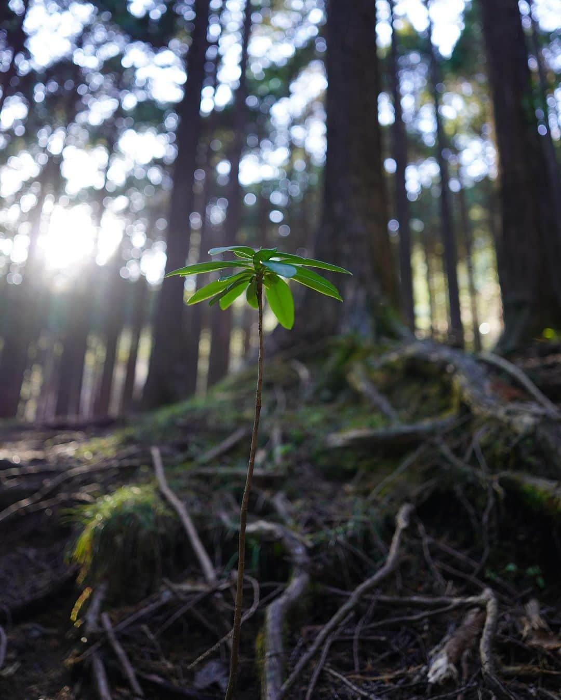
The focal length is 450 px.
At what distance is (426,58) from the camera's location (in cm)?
1441

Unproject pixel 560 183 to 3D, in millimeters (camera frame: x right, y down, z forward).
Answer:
(6519, -3874, 10453)

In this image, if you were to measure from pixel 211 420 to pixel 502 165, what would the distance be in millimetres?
5351

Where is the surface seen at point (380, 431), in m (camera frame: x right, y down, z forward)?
(0.68, 0.56, 3.05)

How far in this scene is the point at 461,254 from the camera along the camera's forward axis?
2089 cm

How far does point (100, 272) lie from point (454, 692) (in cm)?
2619

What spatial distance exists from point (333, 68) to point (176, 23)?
762cm

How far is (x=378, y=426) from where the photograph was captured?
323 centimetres

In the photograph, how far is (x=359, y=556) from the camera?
92.6 inches

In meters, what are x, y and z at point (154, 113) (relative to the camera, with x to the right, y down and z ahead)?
(-3.89, -7.31, 13.84)

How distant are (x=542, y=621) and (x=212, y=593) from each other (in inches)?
56.2

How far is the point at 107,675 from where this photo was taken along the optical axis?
187 centimetres

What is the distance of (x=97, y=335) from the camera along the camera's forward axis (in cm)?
2714

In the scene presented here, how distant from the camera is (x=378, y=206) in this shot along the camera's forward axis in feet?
17.9

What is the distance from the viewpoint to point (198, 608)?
219 centimetres

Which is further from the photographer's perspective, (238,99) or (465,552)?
(238,99)

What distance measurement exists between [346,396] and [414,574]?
6.41ft

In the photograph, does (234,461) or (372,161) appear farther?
(372,161)

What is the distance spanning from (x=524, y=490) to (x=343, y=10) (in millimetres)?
6592

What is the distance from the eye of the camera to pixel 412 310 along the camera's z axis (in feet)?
35.2

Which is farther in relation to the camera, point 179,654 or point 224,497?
point 224,497

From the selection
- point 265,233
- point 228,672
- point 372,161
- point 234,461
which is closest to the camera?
point 228,672

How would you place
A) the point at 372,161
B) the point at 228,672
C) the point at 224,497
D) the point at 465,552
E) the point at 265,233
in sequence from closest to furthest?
the point at 228,672
the point at 465,552
the point at 224,497
the point at 372,161
the point at 265,233
